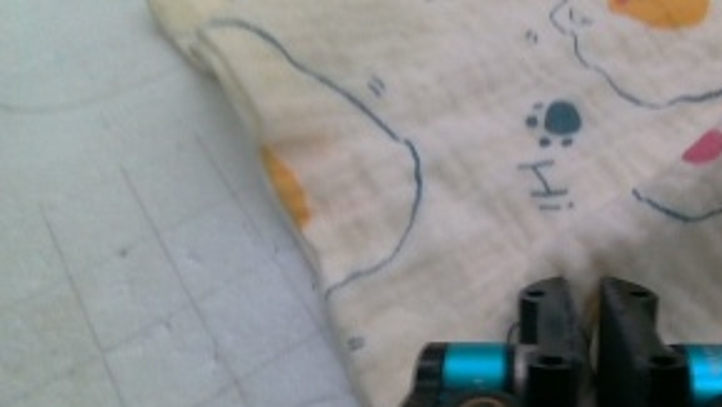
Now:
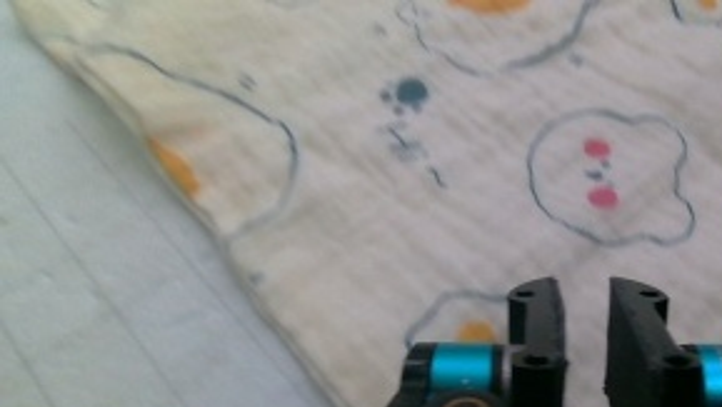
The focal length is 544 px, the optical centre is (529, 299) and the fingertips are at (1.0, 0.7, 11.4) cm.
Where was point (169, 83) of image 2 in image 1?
[296, 77]
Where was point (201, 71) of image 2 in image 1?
[330, 65]
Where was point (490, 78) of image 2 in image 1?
[656, 112]
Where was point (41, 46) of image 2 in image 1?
[175, 44]
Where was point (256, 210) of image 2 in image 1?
[367, 256]
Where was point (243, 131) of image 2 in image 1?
[365, 148]
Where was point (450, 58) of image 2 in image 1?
[612, 81]
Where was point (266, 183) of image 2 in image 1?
[382, 221]
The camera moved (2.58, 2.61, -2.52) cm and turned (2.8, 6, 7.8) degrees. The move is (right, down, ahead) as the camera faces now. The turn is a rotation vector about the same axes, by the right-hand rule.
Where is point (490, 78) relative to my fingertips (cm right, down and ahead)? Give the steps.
Same point in image 1: (656, 112)
Lens distortion: small
With the camera's turn undone = (656, 112) rotated by (-2.8, -6, -7.8) degrees = (572, 133)
Disparity in x = 572 − 490 = 82 px
Pixels from centre = 572 − 529 = 43 px
Depth = (focal length × move right − pixels from centre × move ahead) ÷ disparity = (544 × 2.58 − 43 × (-2.52)) ÷ 82 = (1403.52 − (-108.36)) ÷ 82 = 1511.88 ÷ 82 = 18.4 cm
Right of the camera = (x − centre x) × depth ÷ focal length = (490 − 529) × 18.4 ÷ 544 = -1.3 cm
Down from the camera = (y − centre y) × depth ÷ focal length = (78 − 299) × 18.4 ÷ 544 = -7.5 cm
Offset = (right, down, depth) − fingertips = (-1.3, -7.5, 18.4) − (1.0, 0.7, 11.4) = (-2.3, -8.2, 7.0) cm
Between the fingers? no
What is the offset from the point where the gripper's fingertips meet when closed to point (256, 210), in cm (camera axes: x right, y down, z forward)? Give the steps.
Same point in image 1: (367, 256)
Lens distortion: small
With the camera's turn undone = (367, 256) rotated by (-2.8, -6, -7.8) degrees = (301, 309)
Disparity in y = 309 − 210 = 99 px
Pixels from centre = 309 − 299 = 10 px
Depth = (focal length × move down − pixels from centre × move ahead) ÷ disparity = (544 × 2.61 − 10 × (-2.52)) ÷ 99 = (1419.84 − (-25.2)) ÷ 99 = 1445.04 ÷ 99 = 14.6 cm
Right of the camera = (x − centre x) × depth ÷ focal length = (256 − 529) × 14.6 ÷ 544 = -7.3 cm
Down from the camera = (y − centre y) × depth ÷ focal length = (210 − 299) × 14.6 ÷ 544 = -2.4 cm
Offset = (right, down, depth) − fingertips = (-7.3, -2.4, 14.6) − (1.0, 0.7, 11.4) = (-8.3, -3.1, 3.2) cm
Between the fingers? no
